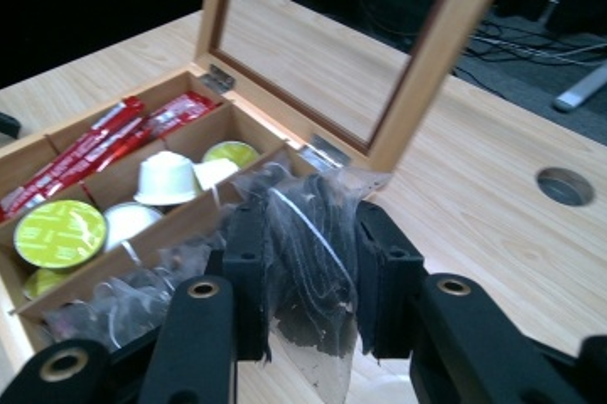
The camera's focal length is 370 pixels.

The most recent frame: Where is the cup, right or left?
left
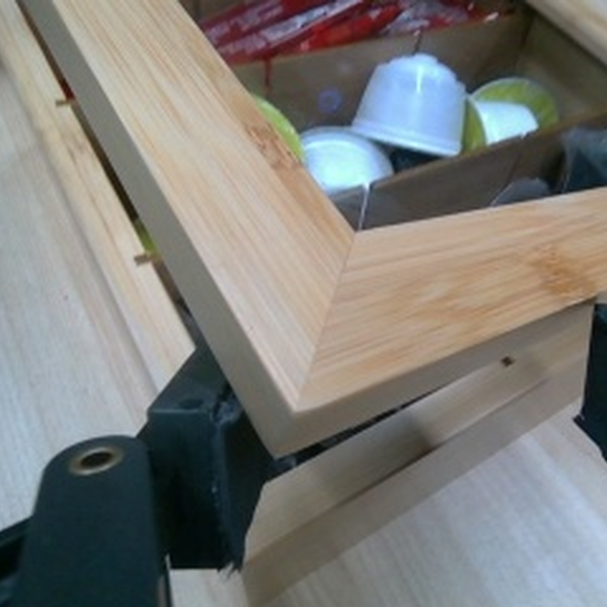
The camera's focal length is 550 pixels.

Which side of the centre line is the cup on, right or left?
right
